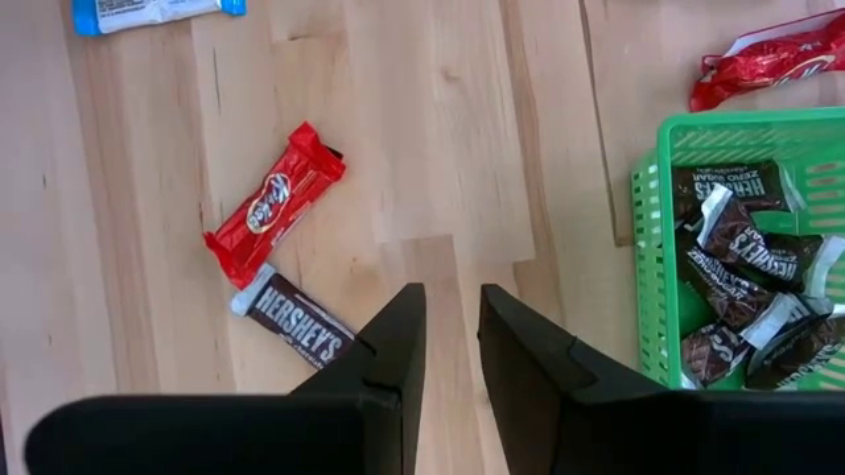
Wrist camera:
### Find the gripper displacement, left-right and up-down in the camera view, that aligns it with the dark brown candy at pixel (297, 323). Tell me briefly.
3.1in left and 2.8in down, then it's aligned.

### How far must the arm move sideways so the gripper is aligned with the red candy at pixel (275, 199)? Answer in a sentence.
It's 3.5in left.

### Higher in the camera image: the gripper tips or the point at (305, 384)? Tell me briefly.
The gripper tips are higher in the camera image.

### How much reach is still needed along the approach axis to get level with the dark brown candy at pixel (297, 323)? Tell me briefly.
4.1in along the approach axis.

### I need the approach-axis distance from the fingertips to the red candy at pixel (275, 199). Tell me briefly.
Still 5.0in.

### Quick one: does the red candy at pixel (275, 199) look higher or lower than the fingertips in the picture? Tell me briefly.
The red candy at pixel (275, 199) is higher in the picture.

